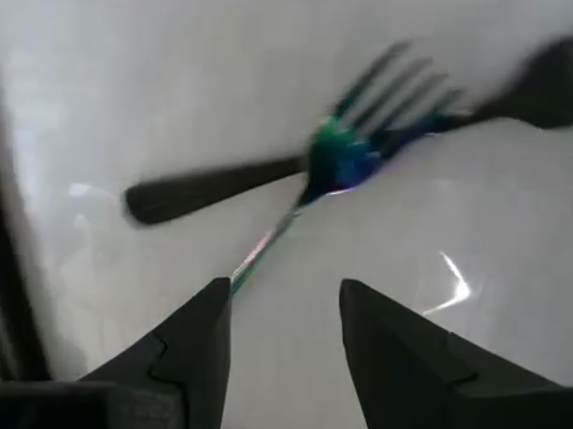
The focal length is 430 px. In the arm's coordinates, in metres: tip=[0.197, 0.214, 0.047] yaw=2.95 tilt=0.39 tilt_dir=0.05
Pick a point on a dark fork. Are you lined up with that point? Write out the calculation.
Dark fork: pixel (376, 139)
Spot straight below the gripper: (328, 220)
Gap right in the picture ≈ 0.014 m
Gap up in the picture ≈ 0.030 m
Picture right, in the arm's axes = (cos(yaw), sin(yaw)) = (cos(2.95), sin(2.95)) = (-0.982, 0.190)
Picture up, in the arm's axes = (-sin(yaw), cos(yaw)) = (-0.190, -0.982)
Move = gap right * picture right + gap up * picture up = 0.014 * (-0.982, 0.190) + 0.030 * (-0.190, -0.982) = (-0.019, -0.027) m
Goal = tip + move = (0.197, 0.214) + (-0.019, -0.027) = (0.178, 0.187) m
Length of the move = sqrt((-0.019)^2 + (-0.027)^2) = 0.033 m
Lined up (within 0.02 m)? 0.033 >= 0.02, so no
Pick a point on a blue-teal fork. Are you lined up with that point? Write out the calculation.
Blue-teal fork: pixel (330, 165)
Spot straight below the gripper: (328, 220)
Gap right in the picture ≈ -0.001 m
Gap up in the picture ≈ 0.020 m
Picture right, in the arm's axes = (cos(yaw), sin(yaw)) = (cos(2.95), sin(2.95)) = (-0.982, 0.190)
Picture up, in the arm's axes = (-sin(yaw), cos(yaw)) = (-0.190, -0.982)
Move = gap right * picture right + gap up * picture up = -0.001 * (-0.982, 0.190) + 0.020 * (-0.190, -0.982) = (-0.003, -0.020) m
Goal = tip + move = (0.197, 0.214) + (-0.003, -0.020) = (0.194, 0.194) m
Length of the move = sqrt((-0.003)^2 + (-0.020)^2) = 0.02022 m
Lined up (within 0.02 m)? 0.02022 >= 0.02, so no
